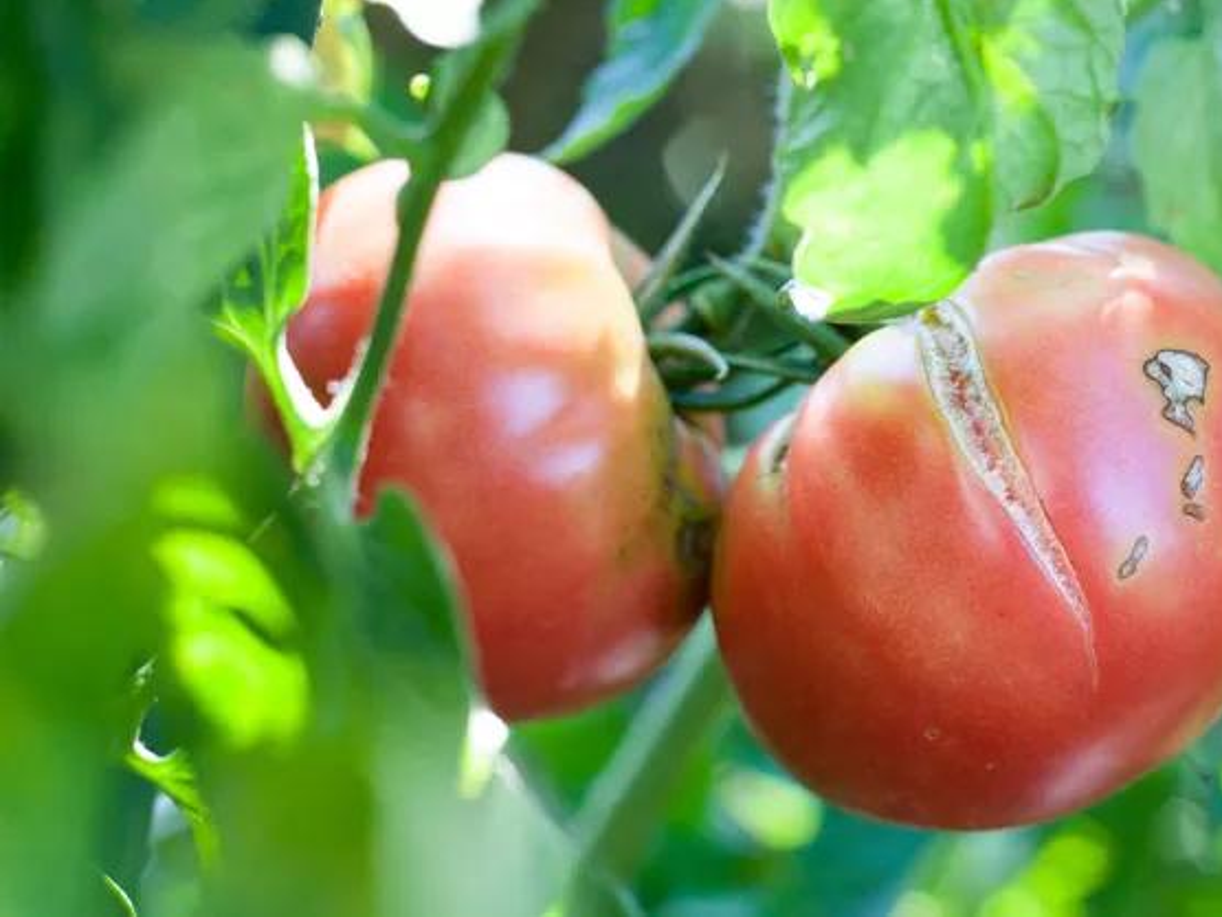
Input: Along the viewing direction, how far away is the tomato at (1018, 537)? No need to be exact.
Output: approx. 43cm
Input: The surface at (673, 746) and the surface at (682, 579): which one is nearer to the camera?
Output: the surface at (682, 579)
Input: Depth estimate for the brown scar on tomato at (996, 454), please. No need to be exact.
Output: approx. 43cm
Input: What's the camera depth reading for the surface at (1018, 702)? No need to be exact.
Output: approx. 44cm
